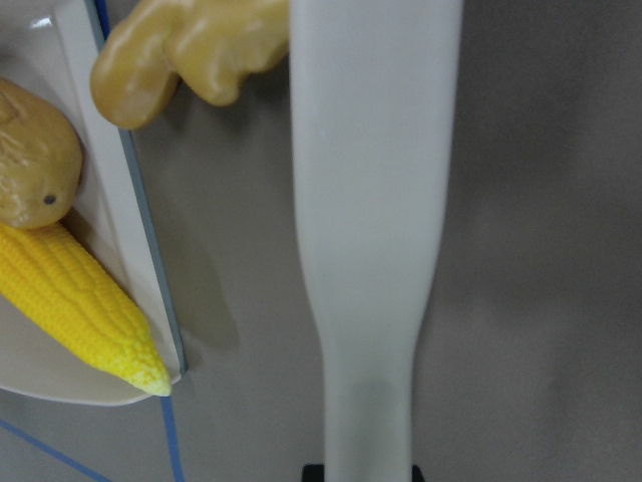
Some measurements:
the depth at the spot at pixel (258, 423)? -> 27.5 centimetres
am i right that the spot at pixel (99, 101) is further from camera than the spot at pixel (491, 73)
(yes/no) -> Yes
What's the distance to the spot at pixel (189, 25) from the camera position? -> 17.1 centimetres
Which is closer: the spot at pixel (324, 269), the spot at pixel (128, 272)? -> The spot at pixel (324, 269)
